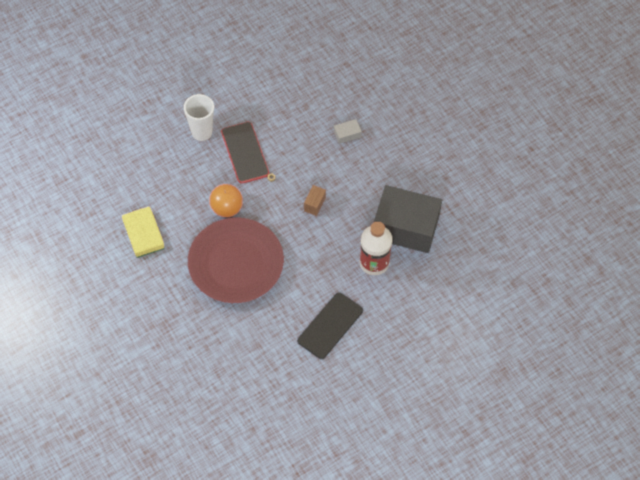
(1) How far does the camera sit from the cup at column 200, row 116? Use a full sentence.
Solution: The distance between the lens and the cup at column 200, row 116 is 10.2 ft.
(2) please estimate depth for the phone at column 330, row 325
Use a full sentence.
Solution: As far as I can tell, the phone at column 330, row 325 is 9.5 ft from the camera.
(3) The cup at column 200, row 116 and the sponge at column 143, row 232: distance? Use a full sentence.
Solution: The distance of the cup at column 200, row 116 from the sponge at column 143, row 232 is about 1.0 ft.
